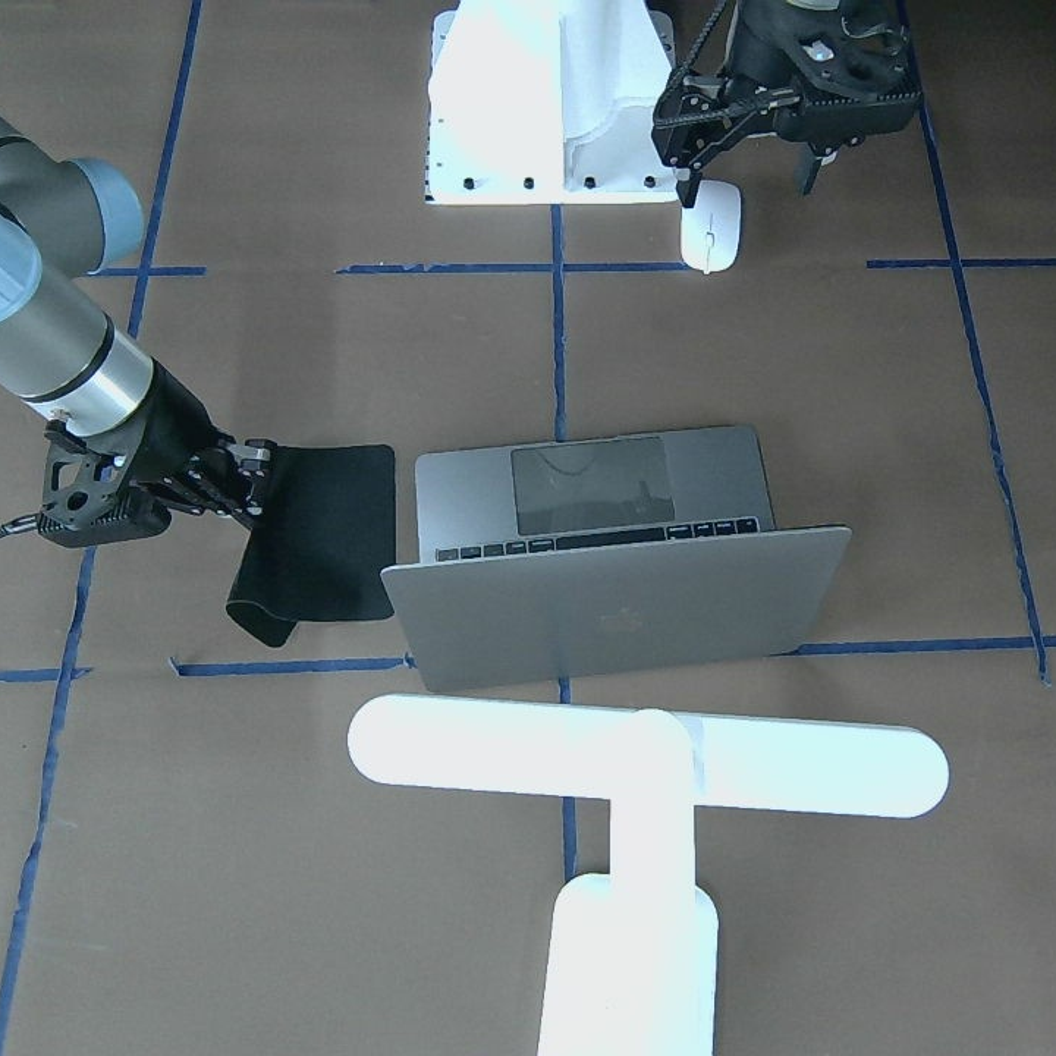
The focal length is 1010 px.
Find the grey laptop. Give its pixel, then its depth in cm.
(603, 561), 65.3 cm
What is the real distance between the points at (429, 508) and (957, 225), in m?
0.616
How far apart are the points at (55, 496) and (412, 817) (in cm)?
34.1
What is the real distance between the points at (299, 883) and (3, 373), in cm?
40.8
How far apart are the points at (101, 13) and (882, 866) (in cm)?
118.7
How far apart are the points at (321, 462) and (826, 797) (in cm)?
58.9
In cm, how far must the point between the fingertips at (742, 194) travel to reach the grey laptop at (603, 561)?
29.6
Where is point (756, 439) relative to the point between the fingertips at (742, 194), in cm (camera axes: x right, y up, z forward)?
3.2, -16.1, 18.8
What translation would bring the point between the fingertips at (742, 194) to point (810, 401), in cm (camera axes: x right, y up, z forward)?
8.7, -12.2, 21.7
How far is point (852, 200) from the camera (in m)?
1.057
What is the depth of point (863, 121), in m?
0.574
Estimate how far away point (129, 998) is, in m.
0.721
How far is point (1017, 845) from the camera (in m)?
0.786
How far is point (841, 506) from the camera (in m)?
0.905
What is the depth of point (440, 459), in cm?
89.8
